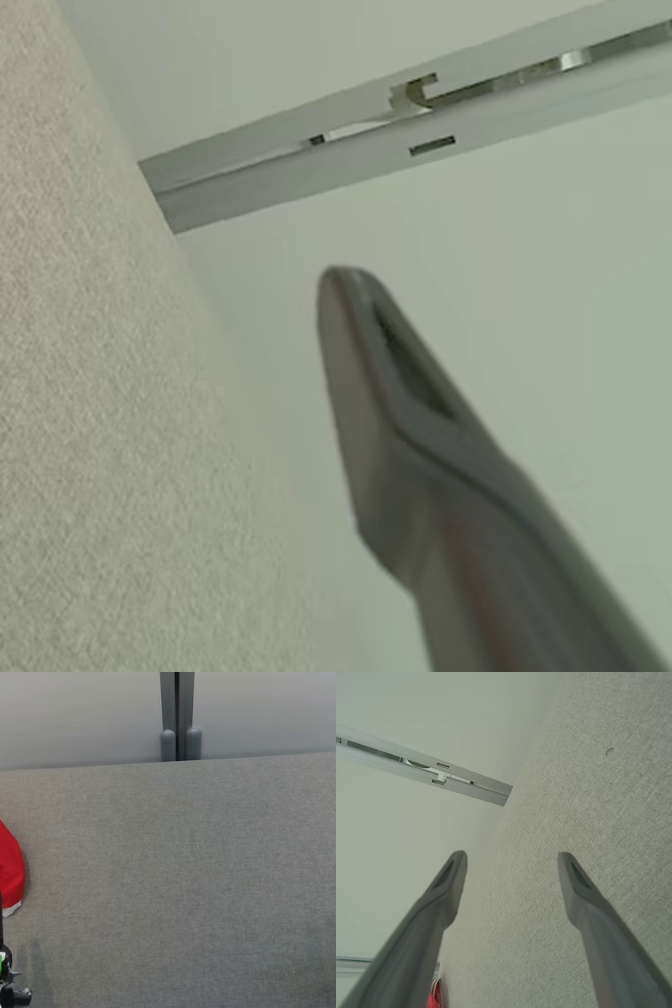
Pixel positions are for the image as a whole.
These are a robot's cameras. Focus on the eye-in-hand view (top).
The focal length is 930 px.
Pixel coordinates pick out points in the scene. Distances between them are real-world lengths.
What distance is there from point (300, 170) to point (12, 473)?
1.731 ft

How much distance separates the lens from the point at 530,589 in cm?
7.5

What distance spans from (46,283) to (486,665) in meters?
0.258

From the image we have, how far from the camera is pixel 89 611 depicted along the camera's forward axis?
0.283 meters

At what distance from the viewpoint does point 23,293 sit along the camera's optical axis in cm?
28.9

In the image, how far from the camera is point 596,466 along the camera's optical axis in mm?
919

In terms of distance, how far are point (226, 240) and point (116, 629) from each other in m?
0.519

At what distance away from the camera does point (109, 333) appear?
345 millimetres

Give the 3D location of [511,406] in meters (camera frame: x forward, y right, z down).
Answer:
(0.883, 0.148, 0.060)

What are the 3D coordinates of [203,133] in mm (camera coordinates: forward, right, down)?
(728, -102, -161)

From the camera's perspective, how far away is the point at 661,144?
0.743 meters

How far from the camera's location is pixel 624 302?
2.693ft

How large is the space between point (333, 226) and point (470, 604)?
0.712m

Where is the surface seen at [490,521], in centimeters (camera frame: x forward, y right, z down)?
(8.0, 1.2, 1.4)

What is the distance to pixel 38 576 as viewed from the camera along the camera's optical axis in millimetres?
260

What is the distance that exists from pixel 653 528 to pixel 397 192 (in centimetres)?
41.9

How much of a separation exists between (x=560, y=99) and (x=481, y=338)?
8.53 inches

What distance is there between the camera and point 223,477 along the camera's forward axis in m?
0.430
